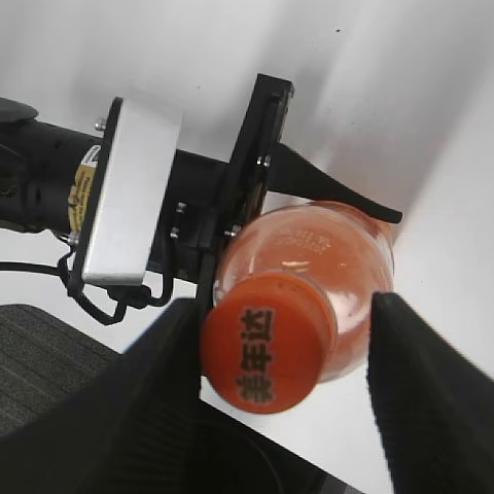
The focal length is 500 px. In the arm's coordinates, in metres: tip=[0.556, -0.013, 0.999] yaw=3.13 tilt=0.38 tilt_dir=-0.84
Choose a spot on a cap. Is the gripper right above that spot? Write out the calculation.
Cap: at (269, 351)
Where the gripper would land: (285, 333)
Gap right in the picture ≈ -0.001 m
Gap up in the picture ≈ 0.000 m
Picture right, in the arm's axes = (cos(yaw), sin(yaw)) = (cos(3.13), sin(3.13)) = (-1.000, 0.012)
Picture up, in the arm's axes = (-sin(yaw), cos(yaw)) = (-0.012, -1.000)
Move = gap right · picture right + gap up · picture up = -0.001 · (-1.000, 0.012) + 0.000 · (-0.012, -1.000) = (0.001, 0.000) m
Goal = tip + move = (0.556, -0.013) + (0.001, 0.000) = (0.557, -0.013) m
Length of the move = √(0.001² + 0.000²) = 0.001 m
Lined up (within 0.02 m)? 0.001 < 0.02, so yes
